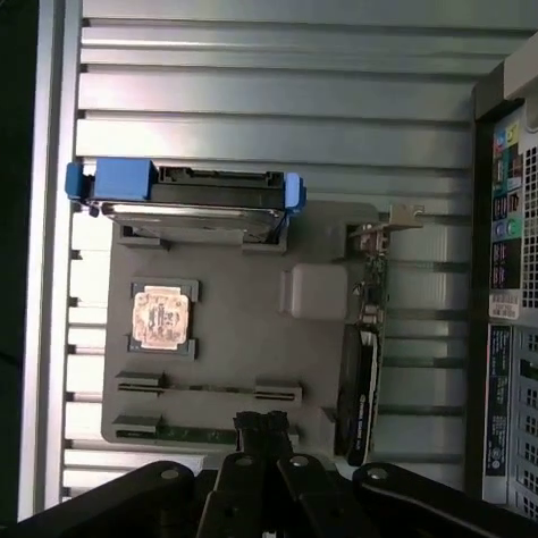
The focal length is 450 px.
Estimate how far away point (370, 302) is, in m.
0.296
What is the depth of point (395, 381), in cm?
36.9
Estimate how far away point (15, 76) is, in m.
1.261
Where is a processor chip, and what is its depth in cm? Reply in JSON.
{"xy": [160, 317], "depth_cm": 35.2}
